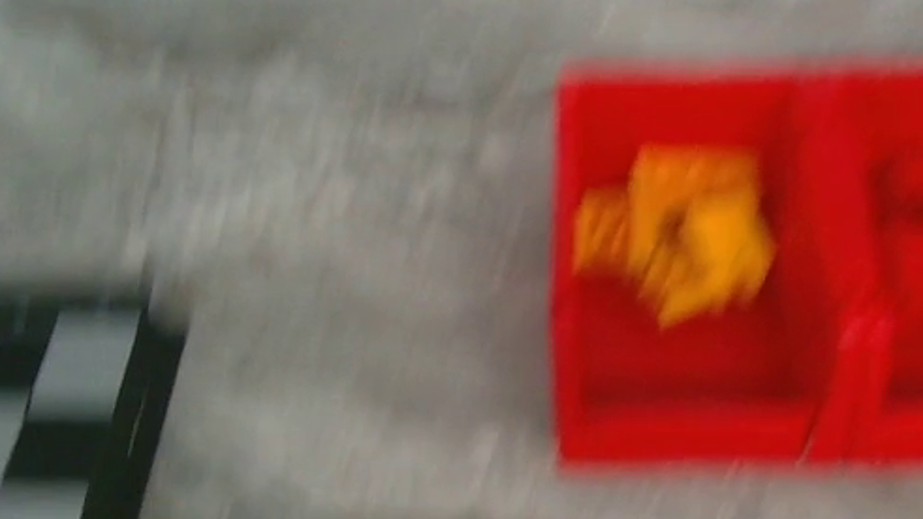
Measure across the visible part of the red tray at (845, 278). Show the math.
True size ~ 18.0 cm
Edges: (844, 69), (846, 460)
Size in the image = sqrt((846 - 844)**2 + (460 - 69)**2) = 391 px
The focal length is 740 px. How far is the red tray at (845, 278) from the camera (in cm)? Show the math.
Depth = focal length * true size / size in the image = 740 * 18.0 / 391 = 34.1 cm
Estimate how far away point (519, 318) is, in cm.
38.1
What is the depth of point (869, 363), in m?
0.288
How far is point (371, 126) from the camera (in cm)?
44.7
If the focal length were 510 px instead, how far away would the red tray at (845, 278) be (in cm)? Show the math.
Depth = focal length * true size / size in the image = 510 * 18.0 / 391 = 23.5 cm
